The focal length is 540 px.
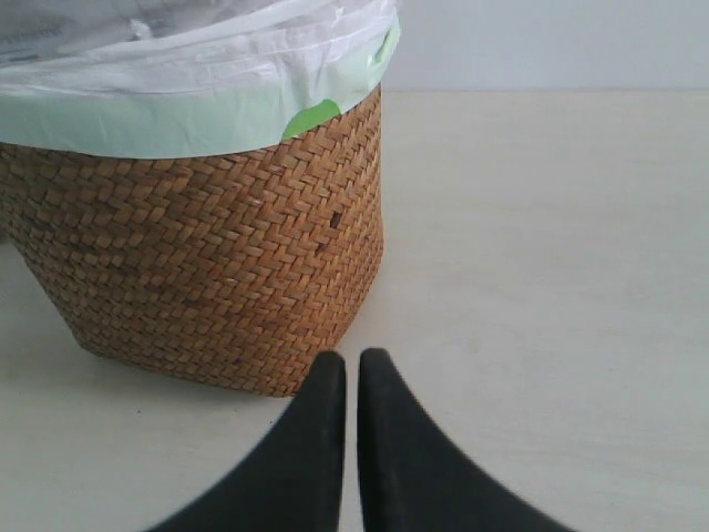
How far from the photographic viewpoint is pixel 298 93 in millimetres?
219

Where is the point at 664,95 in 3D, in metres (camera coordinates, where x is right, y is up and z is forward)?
(0.323, 0.154, 0.573)

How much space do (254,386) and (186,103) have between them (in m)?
0.17

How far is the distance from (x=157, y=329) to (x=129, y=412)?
0.205 feet

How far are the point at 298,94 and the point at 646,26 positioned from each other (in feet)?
1.61

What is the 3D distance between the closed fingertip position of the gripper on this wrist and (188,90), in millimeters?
128

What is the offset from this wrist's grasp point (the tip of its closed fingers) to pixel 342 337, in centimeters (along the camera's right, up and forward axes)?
(-0.5, -1.9, 17.7)

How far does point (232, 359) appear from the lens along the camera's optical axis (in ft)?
0.97

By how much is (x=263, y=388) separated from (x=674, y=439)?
0.712 feet

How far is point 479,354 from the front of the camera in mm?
328

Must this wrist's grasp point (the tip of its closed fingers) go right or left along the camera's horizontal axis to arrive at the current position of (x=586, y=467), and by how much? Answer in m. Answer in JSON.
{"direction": "right", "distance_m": 0.114}

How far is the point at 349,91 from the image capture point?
24.6 cm

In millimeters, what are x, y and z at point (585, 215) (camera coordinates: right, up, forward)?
(181, 22, 428)

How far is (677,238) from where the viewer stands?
399 mm

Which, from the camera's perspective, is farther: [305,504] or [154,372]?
[154,372]

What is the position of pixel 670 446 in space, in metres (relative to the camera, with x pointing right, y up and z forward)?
(0.158, -0.101, 0.275)

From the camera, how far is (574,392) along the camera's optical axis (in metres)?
0.30

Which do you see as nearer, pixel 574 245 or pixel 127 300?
pixel 127 300

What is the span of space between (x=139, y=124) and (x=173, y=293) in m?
0.10

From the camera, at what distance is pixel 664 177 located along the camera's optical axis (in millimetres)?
460

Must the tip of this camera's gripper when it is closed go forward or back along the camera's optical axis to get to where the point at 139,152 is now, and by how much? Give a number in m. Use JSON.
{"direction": "forward", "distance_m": 0.085}

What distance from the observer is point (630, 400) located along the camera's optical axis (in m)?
0.30

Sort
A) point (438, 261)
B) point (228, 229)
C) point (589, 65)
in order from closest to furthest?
point (228, 229)
point (438, 261)
point (589, 65)

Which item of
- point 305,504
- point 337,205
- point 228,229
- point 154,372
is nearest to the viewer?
point 305,504

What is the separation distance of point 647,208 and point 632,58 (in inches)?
9.07

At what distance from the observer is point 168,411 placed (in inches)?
12.42
